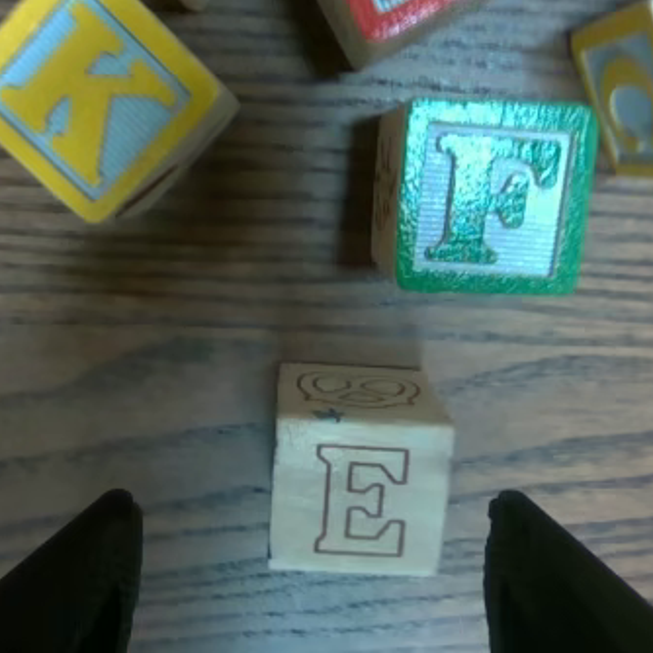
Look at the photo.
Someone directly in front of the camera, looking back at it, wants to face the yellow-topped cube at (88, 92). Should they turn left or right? Right
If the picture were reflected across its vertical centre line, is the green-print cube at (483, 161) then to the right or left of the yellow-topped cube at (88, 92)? Left
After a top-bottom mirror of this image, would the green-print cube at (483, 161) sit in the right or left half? Right
